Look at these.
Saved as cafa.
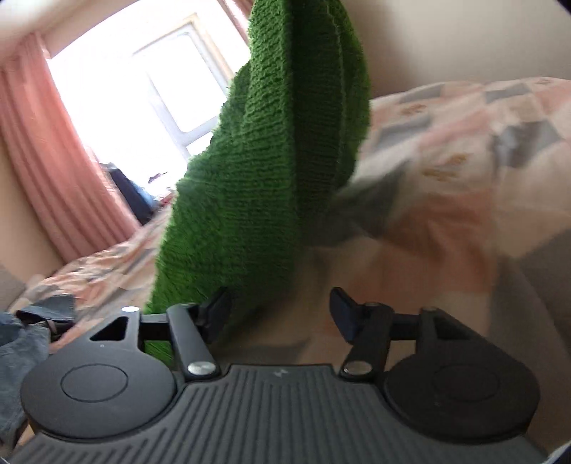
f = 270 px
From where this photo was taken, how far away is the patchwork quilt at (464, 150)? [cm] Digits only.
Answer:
25
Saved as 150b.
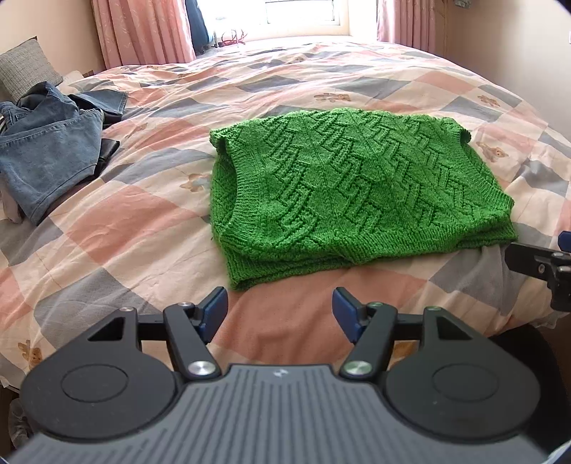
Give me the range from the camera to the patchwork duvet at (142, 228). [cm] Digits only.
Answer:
30
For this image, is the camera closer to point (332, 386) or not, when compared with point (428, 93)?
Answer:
Yes.
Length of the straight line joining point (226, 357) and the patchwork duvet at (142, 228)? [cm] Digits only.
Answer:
19
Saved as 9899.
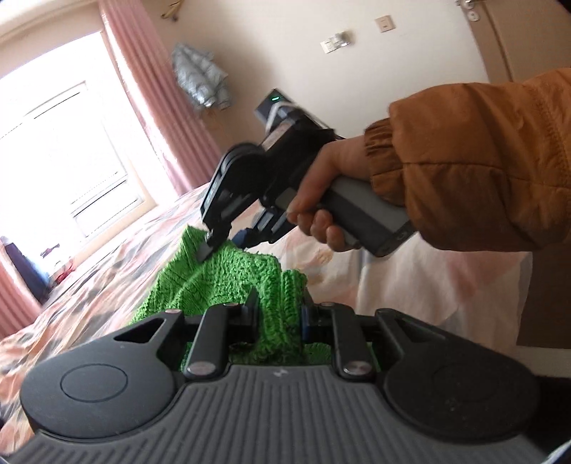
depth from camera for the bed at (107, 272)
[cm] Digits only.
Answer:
91
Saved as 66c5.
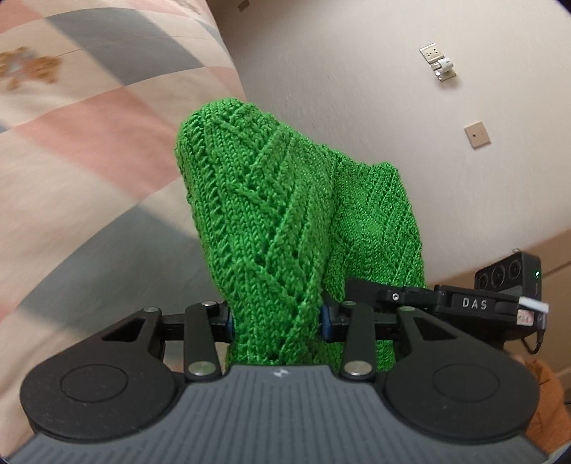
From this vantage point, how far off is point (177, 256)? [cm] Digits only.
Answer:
22
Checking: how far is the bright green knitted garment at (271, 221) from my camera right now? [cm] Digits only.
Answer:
11
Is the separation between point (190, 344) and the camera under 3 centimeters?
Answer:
No.
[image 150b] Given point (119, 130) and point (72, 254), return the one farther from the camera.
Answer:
point (119, 130)
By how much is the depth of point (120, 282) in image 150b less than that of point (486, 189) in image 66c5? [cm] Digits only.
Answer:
57
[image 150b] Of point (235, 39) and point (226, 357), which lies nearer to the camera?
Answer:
point (226, 357)
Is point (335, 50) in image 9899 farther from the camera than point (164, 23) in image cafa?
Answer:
No.
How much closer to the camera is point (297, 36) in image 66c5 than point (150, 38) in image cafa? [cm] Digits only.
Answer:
95
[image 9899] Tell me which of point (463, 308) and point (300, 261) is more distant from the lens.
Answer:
point (300, 261)
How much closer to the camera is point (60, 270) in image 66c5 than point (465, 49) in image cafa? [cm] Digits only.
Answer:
91
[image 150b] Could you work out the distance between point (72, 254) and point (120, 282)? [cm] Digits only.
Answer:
11
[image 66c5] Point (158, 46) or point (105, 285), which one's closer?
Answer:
point (105, 285)
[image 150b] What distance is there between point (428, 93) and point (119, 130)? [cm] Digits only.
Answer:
83
